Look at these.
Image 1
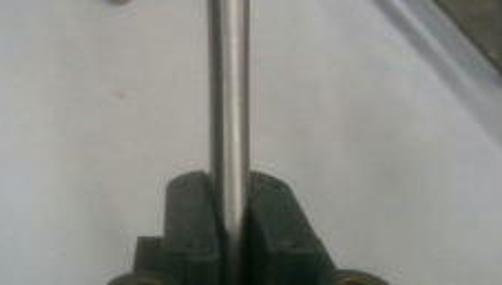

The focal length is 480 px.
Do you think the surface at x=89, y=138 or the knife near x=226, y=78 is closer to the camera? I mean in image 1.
The knife near x=226, y=78.
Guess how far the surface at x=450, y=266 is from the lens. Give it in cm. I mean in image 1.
18.3 cm.
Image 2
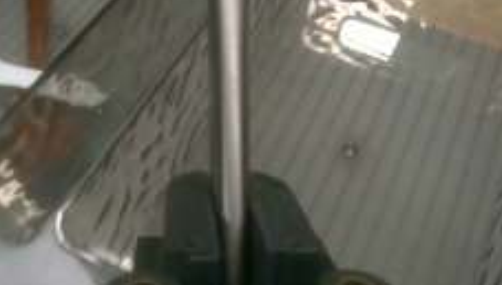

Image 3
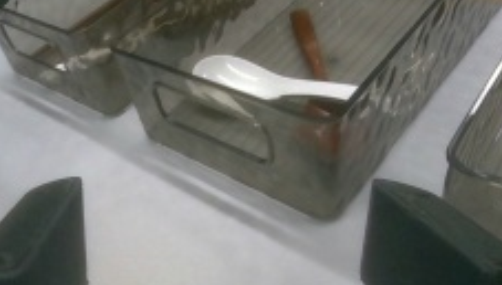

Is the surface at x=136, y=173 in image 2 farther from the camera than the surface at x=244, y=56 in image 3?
Nope.
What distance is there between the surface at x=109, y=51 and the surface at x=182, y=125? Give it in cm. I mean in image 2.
4.9 cm.
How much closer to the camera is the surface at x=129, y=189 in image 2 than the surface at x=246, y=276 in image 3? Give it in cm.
6.6 cm.
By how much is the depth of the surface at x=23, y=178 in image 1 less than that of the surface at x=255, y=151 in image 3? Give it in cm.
13.7 cm.
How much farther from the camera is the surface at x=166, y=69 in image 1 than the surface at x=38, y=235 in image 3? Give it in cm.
13.3 cm.
